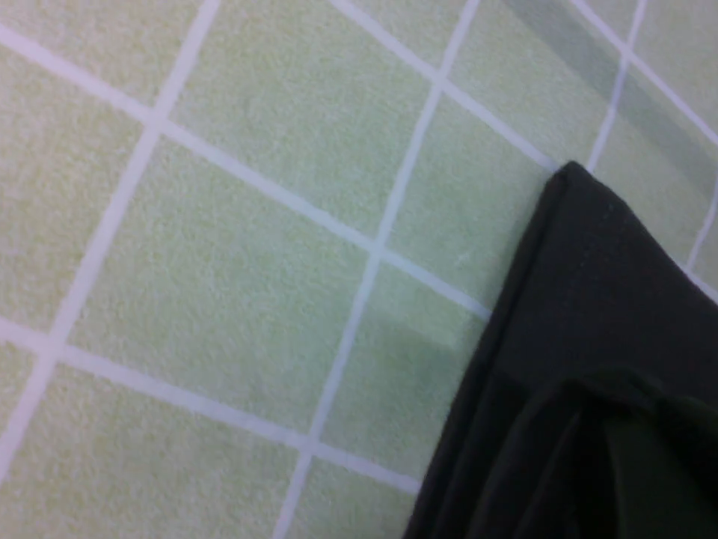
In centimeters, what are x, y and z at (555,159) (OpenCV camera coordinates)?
(4.8, -2.7, 16.5)

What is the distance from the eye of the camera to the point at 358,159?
0.442 ft

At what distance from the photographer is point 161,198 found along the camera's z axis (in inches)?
4.52

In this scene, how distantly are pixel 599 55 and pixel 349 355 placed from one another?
10.5 centimetres

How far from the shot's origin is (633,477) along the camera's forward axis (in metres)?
0.091

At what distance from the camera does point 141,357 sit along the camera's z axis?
0.113 m

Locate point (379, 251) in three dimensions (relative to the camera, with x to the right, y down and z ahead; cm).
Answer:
(0.4, -0.4, 13.7)

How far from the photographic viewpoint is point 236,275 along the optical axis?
12.2cm

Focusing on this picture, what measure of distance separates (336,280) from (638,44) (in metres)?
0.114

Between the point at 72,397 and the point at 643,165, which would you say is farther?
the point at 643,165

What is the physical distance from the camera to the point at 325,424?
13.1cm

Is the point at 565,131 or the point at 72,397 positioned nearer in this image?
the point at 72,397

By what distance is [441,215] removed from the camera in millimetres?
146

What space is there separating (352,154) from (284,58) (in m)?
0.022

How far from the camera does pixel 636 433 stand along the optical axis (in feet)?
0.328

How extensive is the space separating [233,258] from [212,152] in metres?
0.019

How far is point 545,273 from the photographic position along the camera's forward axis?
163 millimetres

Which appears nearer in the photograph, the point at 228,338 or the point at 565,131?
the point at 228,338

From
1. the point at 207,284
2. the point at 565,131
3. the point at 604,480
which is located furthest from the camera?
the point at 565,131

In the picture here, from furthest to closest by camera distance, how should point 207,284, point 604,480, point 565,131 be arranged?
point 565,131
point 207,284
point 604,480

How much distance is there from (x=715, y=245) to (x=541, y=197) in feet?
0.241

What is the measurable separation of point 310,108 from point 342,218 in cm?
2.2

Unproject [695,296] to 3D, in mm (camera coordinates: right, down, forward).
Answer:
(97, 8, 193)
